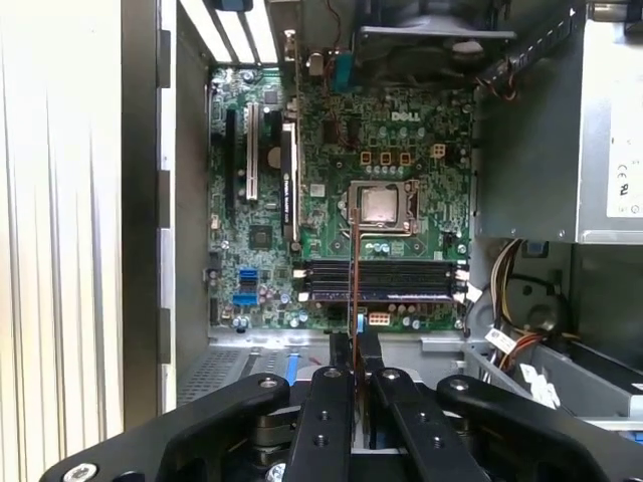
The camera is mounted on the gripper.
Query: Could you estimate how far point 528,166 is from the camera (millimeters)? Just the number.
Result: 289
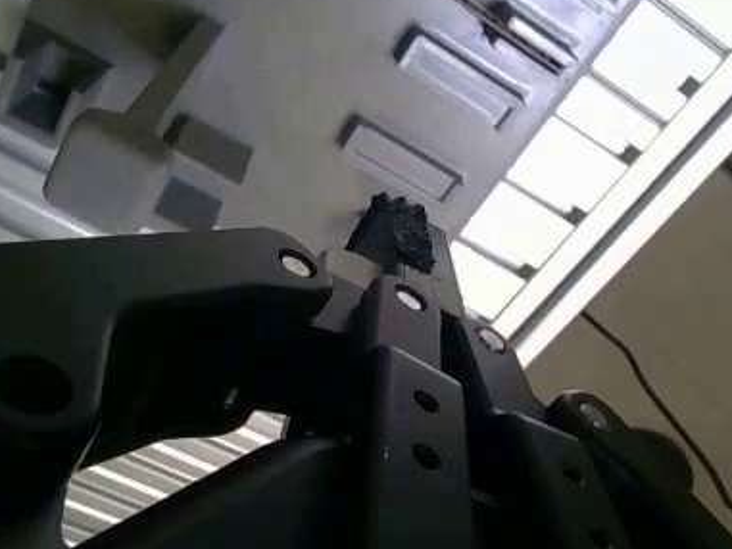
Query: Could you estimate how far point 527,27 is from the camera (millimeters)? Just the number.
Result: 317
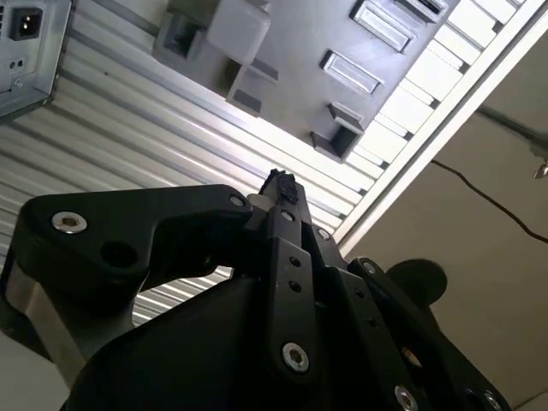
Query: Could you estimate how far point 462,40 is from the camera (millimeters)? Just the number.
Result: 307
